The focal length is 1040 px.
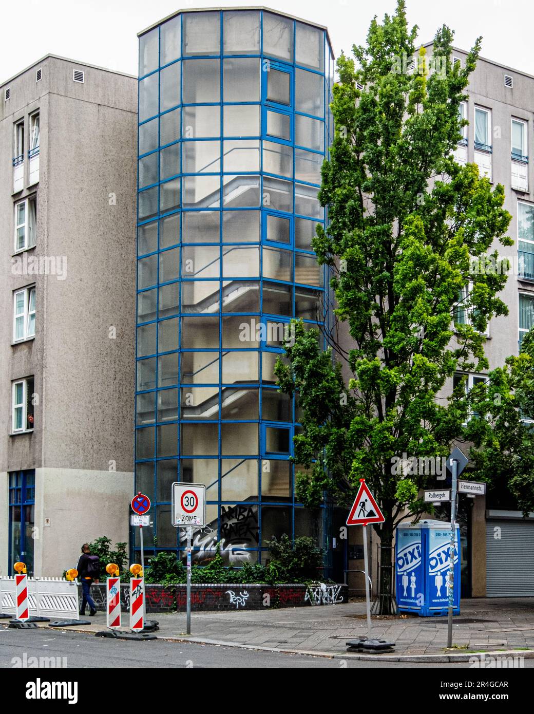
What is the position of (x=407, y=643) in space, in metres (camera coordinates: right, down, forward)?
(2.30, 4.67, 16.98)

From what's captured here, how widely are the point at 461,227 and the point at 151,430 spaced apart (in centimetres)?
1167

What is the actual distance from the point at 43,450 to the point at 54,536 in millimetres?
2517

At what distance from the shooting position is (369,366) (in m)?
22.1

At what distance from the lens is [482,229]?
23125 mm

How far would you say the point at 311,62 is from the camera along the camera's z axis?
31312mm

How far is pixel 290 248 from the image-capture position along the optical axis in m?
30.0

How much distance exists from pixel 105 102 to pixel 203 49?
444 cm

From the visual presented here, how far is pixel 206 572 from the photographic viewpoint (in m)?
26.2

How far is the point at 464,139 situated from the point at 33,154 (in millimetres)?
13746

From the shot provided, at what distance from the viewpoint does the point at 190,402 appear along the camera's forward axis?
96.0 ft

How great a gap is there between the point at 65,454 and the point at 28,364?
314cm

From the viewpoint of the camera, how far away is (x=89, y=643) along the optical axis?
58.0ft

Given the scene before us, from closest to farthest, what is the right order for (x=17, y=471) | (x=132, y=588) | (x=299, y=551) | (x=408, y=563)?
1. (x=132, y=588)
2. (x=408, y=563)
3. (x=299, y=551)
4. (x=17, y=471)

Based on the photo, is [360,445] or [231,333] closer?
[360,445]

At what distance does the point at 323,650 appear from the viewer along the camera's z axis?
16.5m

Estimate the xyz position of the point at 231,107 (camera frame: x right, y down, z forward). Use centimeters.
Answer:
(-102, -720, 3011)

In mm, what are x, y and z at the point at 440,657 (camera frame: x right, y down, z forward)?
(2491, 4309, 14938)

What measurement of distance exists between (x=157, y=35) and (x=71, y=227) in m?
6.40

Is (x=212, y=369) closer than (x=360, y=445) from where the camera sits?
No

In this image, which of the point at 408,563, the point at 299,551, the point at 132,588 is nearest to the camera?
the point at 132,588

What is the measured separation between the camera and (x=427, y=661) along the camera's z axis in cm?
1491

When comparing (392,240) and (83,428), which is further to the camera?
(83,428)
